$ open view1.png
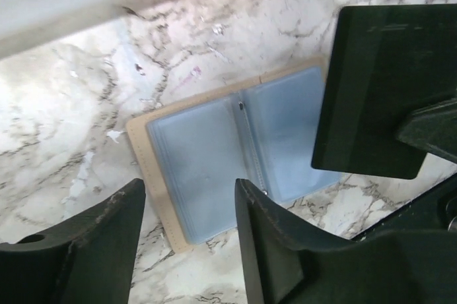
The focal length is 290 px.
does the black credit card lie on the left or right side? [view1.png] Right.
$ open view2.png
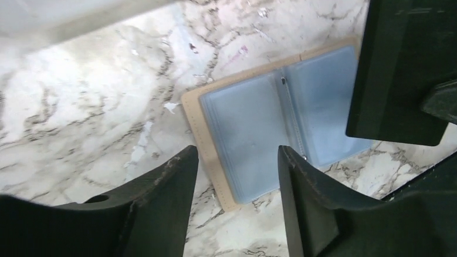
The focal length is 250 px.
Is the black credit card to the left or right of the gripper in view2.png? Right.
